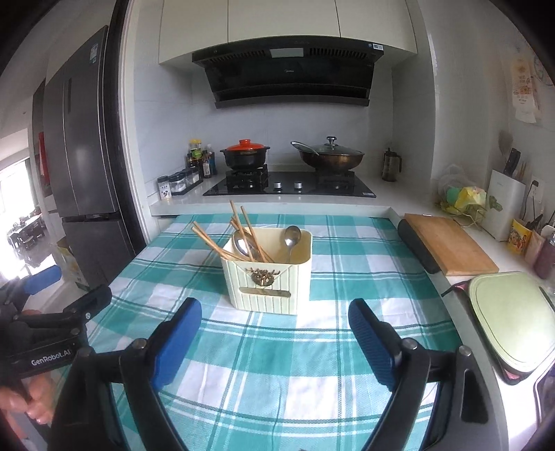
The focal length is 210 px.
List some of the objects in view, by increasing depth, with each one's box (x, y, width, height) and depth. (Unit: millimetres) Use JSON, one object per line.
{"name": "cream plastic storage box", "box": [222, 228, 90, 87], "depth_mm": 370}
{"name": "metal spoon", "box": [233, 230, 29, 31], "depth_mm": 436}
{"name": "metal spoon", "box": [284, 226, 17, 38], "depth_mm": 445}
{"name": "black range hood", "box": [192, 36, 192, 72], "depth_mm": 827}
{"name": "black pot", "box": [220, 147, 50, 23], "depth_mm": 976}
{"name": "black gas stove", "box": [203, 165, 173, 33], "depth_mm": 1009}

